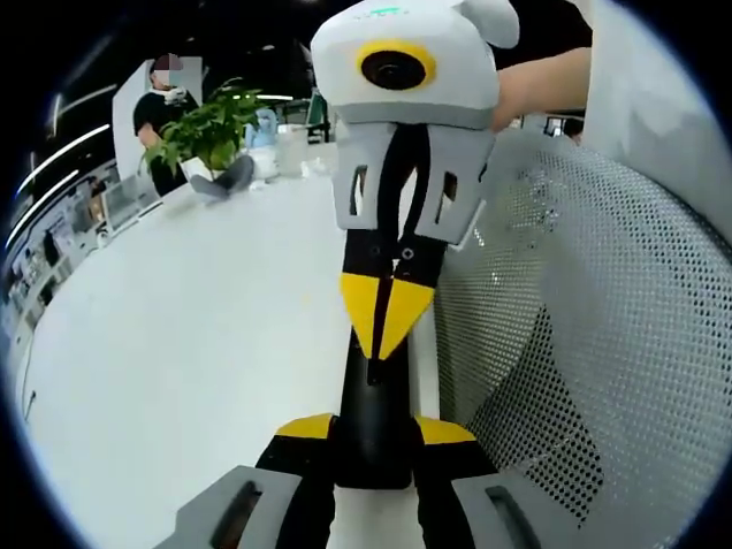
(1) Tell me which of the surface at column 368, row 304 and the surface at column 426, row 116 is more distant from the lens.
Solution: surface at column 368, row 304
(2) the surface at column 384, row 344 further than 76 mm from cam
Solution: Yes.
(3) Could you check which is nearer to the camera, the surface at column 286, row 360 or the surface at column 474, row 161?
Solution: surface at column 474, row 161
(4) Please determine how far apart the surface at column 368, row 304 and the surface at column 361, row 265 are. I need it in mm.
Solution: 20
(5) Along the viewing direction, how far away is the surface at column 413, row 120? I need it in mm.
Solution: 98
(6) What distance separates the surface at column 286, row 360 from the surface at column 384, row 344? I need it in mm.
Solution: 76
